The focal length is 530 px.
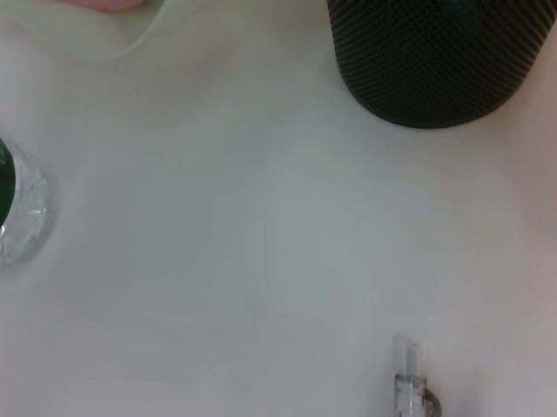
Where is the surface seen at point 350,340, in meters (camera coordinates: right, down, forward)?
(0.025, 0.049, 0.196)

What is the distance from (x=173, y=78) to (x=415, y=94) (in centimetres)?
11.3

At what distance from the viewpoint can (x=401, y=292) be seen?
0.197 m

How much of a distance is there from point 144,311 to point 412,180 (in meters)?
0.120

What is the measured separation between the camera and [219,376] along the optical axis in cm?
20.2

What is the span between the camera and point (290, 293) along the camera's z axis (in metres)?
0.205

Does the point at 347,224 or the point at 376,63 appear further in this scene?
the point at 347,224

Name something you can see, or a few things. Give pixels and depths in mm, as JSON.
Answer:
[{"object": "bottle", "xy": [13, 204], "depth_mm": 204}, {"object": "pen holder", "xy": [435, 61], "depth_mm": 167}]

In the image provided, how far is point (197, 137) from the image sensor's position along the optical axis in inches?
9.14

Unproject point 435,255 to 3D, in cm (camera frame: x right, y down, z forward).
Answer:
(5.7, 1.7, 19.8)

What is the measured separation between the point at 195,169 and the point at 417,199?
0.308 ft

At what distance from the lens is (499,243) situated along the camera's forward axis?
0.195 meters

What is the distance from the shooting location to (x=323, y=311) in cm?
20.1

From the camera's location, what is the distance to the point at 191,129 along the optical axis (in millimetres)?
234

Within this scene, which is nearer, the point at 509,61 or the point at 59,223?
the point at 509,61

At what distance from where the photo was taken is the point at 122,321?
0.707 feet

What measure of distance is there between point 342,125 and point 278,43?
5.0cm

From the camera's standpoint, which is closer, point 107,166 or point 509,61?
point 509,61
